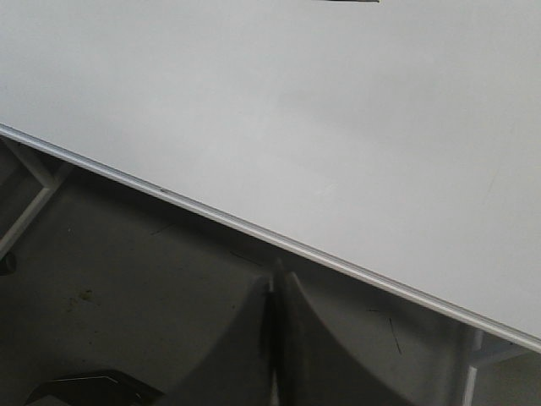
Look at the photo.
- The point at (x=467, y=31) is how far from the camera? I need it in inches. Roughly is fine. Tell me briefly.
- The distance from the camera to the point at (x=467, y=31) is 14 inches.
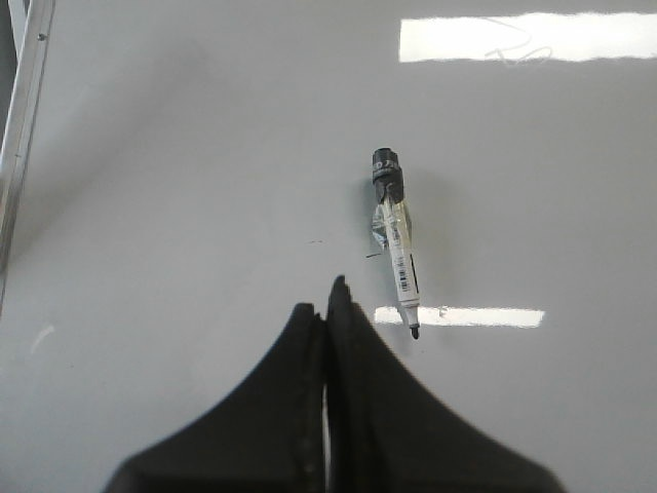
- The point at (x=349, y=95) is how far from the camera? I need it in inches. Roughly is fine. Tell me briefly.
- The distance from the camera to the point at (x=349, y=95) is 16 inches.
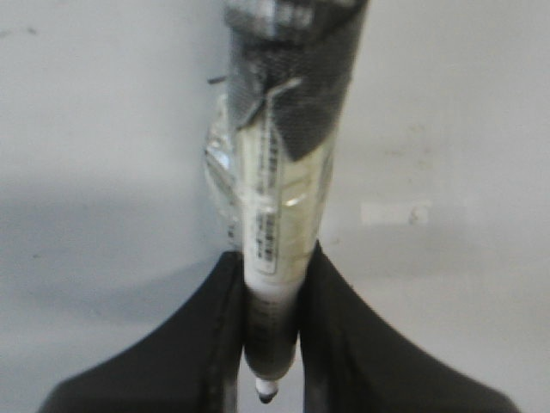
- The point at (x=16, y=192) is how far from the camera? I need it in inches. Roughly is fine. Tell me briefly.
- The distance from the camera to the point at (x=16, y=192) is 4 inches.
